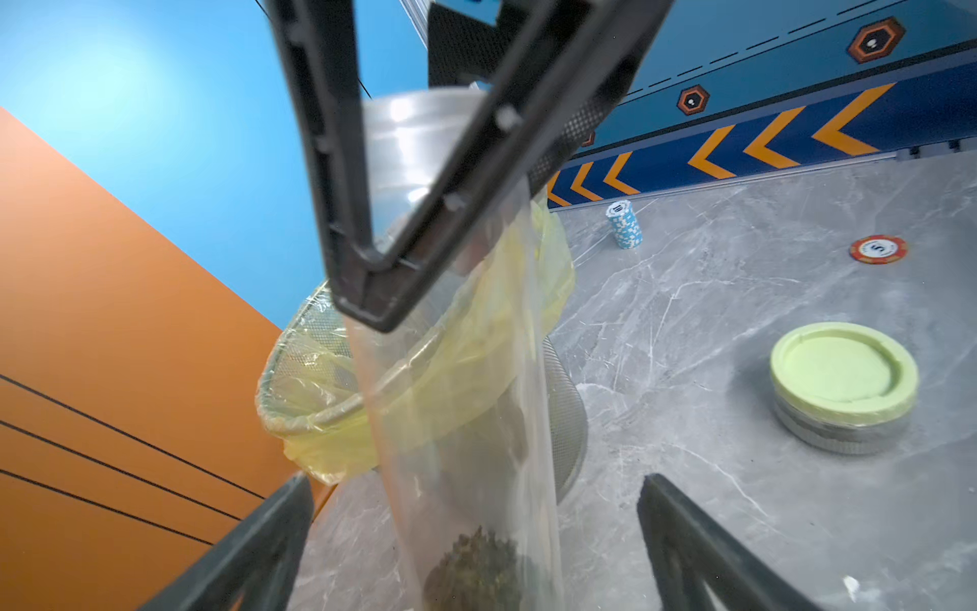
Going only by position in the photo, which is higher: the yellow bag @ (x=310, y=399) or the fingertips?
the yellow bag @ (x=310, y=399)
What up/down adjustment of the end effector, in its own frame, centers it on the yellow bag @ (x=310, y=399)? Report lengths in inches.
down by 5.5 inches
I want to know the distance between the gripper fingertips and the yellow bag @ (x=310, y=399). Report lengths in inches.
11.2 inches
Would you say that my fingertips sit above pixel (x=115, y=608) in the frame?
yes
